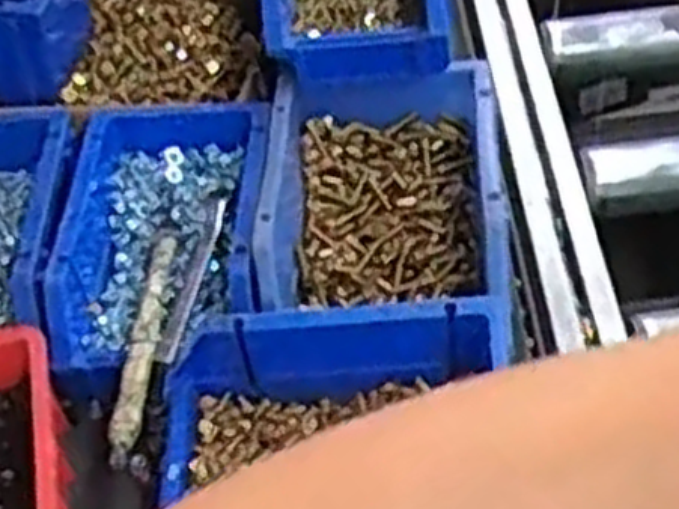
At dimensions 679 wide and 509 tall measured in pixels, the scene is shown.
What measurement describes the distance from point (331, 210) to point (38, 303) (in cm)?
16.2

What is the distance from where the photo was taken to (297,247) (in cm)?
61.8

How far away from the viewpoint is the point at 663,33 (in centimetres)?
84.6

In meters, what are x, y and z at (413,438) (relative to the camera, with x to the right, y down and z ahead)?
(0.016, 0.040, 0.252)

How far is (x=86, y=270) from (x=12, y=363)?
6.8cm

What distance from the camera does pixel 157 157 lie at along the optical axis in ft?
2.18

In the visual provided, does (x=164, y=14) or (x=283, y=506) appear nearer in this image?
(x=283, y=506)

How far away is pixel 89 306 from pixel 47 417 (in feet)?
0.26

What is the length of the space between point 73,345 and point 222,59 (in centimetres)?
23.1

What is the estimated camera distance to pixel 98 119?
0.66 metres

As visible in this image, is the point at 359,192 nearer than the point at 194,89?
Yes

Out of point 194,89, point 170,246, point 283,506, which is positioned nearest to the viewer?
point 283,506

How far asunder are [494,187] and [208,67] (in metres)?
0.24

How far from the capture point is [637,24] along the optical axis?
0.86 metres

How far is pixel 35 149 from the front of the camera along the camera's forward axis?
68.8cm

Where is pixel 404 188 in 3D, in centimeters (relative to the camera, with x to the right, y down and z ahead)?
(3.7, -3.7, 65.6)

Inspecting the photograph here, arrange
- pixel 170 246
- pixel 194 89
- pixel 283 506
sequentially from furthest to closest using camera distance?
pixel 194 89 > pixel 170 246 > pixel 283 506

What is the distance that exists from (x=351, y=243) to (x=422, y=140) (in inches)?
3.08

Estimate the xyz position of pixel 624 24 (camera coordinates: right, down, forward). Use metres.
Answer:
(0.215, -0.174, 0.856)

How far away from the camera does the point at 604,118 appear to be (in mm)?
1181

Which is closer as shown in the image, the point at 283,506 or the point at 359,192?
the point at 283,506

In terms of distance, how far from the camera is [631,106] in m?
1.18

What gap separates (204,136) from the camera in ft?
2.20
